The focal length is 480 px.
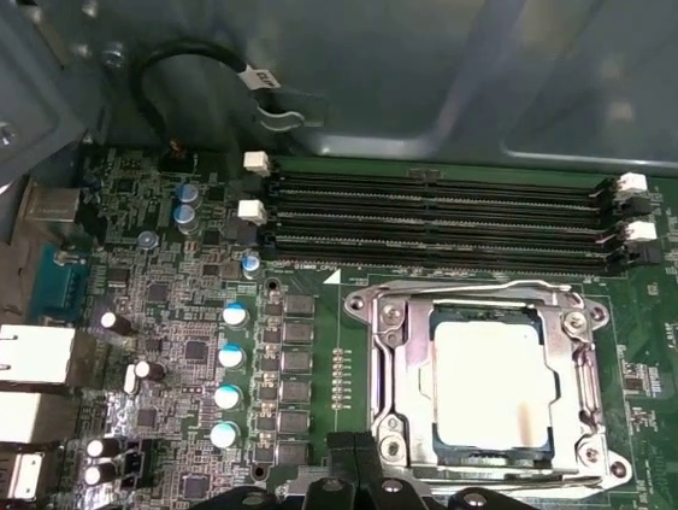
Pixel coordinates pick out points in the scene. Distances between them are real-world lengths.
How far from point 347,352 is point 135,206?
3.98 inches

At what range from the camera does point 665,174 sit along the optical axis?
0.692ft

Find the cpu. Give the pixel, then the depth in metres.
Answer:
[491,387], 0.168 metres

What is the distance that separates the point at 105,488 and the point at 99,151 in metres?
0.13

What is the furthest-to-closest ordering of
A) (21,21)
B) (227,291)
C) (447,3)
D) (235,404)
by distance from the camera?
(227,291) → (235,404) → (447,3) → (21,21)

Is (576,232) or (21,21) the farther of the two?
(576,232)

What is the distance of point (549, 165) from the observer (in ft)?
0.68

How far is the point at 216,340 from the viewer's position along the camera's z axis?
173 millimetres

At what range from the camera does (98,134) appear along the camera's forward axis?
0.503 feet

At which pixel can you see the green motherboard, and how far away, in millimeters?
(180, 336), 172 millimeters

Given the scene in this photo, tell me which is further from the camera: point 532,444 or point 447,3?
point 532,444

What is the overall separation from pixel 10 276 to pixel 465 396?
156mm

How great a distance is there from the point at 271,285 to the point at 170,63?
8.3cm

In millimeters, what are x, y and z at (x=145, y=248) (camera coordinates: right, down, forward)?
(-75, -2, 182)

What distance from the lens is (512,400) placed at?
0.17 metres

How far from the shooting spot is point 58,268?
169 mm

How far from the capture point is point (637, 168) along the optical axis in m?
0.21

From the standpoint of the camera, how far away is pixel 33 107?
0.12m

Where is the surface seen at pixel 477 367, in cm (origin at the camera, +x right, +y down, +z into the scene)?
(4.9, 4.0, 17.0)
